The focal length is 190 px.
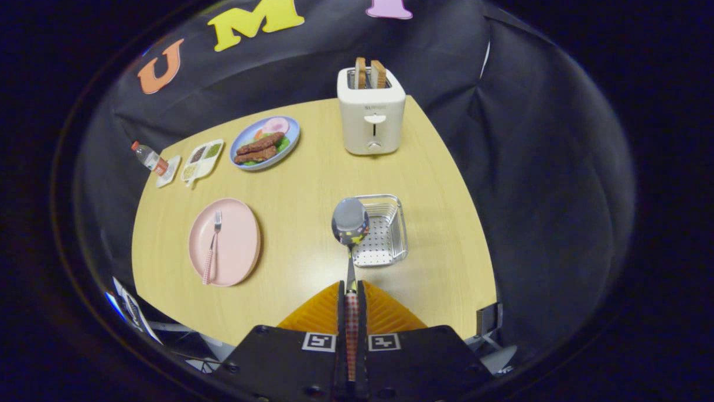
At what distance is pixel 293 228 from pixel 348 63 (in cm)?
65.4

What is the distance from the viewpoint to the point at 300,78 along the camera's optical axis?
0.529m

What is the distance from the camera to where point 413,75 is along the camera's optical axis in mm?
568

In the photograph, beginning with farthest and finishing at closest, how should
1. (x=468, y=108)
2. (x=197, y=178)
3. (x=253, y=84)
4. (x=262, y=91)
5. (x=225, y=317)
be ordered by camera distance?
(x=468, y=108)
(x=262, y=91)
(x=253, y=84)
(x=197, y=178)
(x=225, y=317)

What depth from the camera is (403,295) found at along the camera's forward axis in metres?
0.267

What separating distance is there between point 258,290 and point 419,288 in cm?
29.2

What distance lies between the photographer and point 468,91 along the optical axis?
59.3cm

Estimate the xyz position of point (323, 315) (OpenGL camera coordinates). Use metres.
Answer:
(-0.020, -0.076, -0.088)

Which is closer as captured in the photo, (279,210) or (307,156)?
(279,210)

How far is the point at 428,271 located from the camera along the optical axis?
0.934ft

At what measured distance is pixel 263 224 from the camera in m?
0.351

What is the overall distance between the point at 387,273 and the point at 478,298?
190 mm

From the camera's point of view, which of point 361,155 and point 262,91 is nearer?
point 361,155

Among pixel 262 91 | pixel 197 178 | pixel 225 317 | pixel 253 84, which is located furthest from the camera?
pixel 262 91

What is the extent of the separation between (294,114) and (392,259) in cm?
55.1

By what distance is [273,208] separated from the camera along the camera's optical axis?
1.211ft

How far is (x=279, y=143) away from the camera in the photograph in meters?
0.441

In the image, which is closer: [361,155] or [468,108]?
[361,155]

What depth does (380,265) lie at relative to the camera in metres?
0.285

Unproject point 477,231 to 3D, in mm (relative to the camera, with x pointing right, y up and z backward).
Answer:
(235, -69, -311)

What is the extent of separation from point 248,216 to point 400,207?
11.79 inches

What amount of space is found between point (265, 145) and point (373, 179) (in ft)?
0.925

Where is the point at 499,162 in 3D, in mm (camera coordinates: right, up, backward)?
(614, 190, -621)
